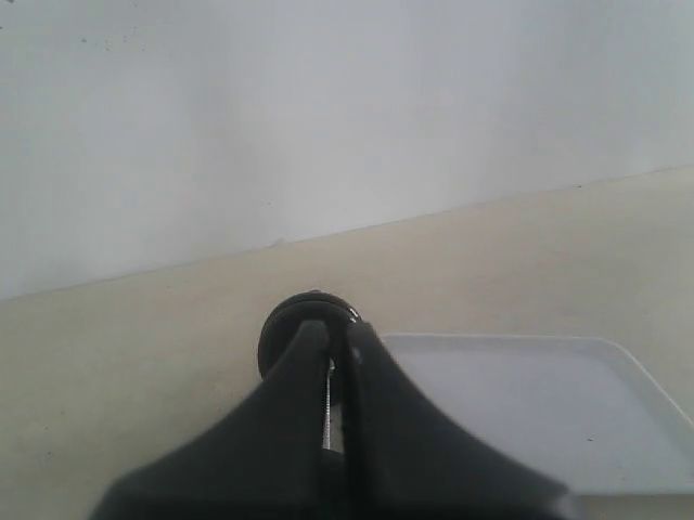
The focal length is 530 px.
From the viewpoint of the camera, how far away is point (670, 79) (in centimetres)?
97.8

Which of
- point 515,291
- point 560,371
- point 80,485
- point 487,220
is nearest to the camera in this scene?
point 80,485

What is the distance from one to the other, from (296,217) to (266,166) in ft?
0.293

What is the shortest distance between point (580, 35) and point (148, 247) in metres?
0.720

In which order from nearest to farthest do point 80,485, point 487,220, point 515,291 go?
point 80,485 < point 515,291 < point 487,220

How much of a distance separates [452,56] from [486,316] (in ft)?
1.280

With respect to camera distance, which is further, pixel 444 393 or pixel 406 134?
pixel 406 134

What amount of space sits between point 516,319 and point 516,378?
4.18 inches

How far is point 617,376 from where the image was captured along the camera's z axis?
0.475 meters

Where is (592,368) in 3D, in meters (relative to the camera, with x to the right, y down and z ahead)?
(0.223, 0.120, 0.485)

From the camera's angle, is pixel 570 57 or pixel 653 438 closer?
pixel 653 438

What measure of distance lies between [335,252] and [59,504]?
0.440 m

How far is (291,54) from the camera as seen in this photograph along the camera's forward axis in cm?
66.0

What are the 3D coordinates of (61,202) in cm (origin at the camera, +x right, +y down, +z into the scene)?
(-31.6, -3.8, 60.0)

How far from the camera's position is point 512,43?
796 mm

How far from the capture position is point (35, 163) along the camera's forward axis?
22.62 inches

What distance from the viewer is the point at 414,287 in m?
0.633

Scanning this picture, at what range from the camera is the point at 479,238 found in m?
0.771

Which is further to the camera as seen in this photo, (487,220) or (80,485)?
(487,220)

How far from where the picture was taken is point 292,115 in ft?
2.262

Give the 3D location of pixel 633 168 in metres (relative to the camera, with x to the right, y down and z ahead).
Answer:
(0.546, -0.127, 1.019)

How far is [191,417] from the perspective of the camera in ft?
1.423

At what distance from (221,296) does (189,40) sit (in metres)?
0.292
